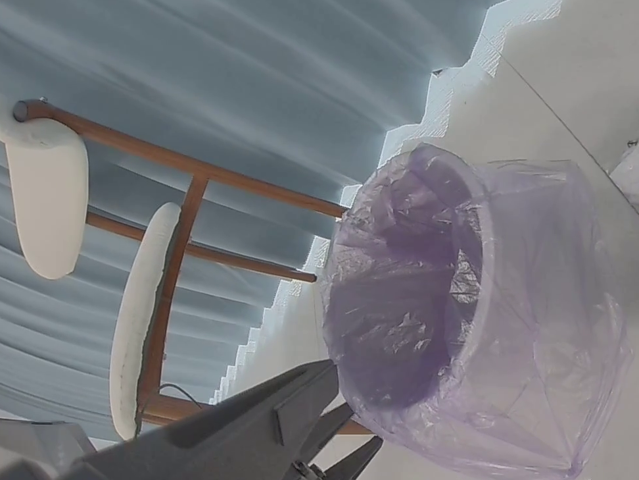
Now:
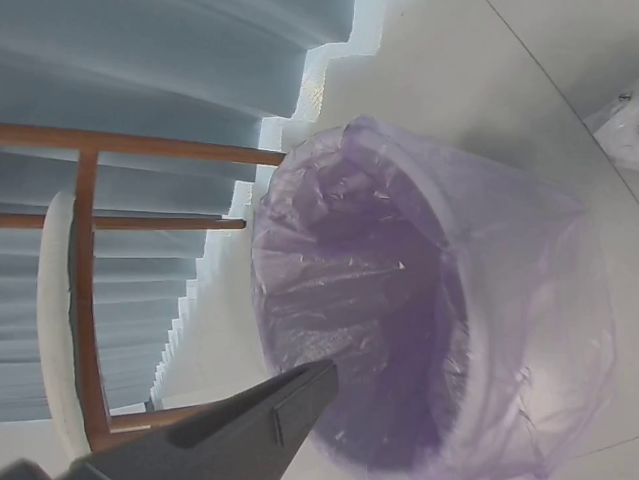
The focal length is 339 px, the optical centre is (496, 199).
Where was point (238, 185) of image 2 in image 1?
[316, 240]
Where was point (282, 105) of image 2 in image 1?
[362, 173]
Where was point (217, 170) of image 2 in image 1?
[301, 222]
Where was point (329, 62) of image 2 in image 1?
[404, 142]
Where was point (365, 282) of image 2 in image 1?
[416, 280]
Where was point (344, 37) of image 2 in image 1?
[418, 119]
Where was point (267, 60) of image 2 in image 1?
[354, 135]
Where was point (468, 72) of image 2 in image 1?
[515, 143]
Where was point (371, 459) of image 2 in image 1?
[393, 407]
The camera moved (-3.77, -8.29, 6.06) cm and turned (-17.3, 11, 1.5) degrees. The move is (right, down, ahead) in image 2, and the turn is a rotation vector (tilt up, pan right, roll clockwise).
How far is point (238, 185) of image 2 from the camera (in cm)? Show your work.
Match in image 1: (316, 240)
Lens distortion: too large to triangulate
Depth by eye ≈ 73.2 cm
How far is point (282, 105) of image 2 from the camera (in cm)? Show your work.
Match in image 1: (362, 173)
Lens distortion: too large to triangulate
Depth by eye ≈ 59.3 cm
